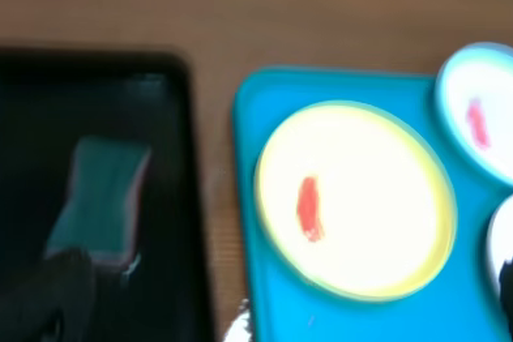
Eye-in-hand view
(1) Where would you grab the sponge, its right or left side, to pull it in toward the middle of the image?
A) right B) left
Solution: A
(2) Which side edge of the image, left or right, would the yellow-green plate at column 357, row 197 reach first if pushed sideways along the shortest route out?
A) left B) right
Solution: B
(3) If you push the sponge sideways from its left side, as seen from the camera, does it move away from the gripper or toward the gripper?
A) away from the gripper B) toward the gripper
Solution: B
